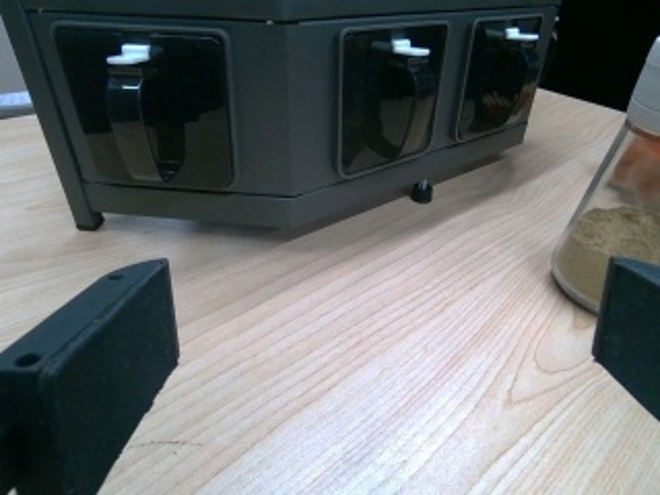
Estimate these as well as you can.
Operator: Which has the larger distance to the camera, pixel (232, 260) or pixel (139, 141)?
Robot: Pixel (232, 260).
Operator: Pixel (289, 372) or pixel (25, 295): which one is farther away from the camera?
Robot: Pixel (25, 295).
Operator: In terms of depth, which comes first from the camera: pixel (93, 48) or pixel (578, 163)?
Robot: Pixel (93, 48).
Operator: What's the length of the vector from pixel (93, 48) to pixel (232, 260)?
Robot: Approximately 131 mm.
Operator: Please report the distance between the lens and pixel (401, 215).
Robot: Approximately 325 mm.
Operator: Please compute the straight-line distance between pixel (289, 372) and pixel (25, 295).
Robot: Approximately 149 mm.
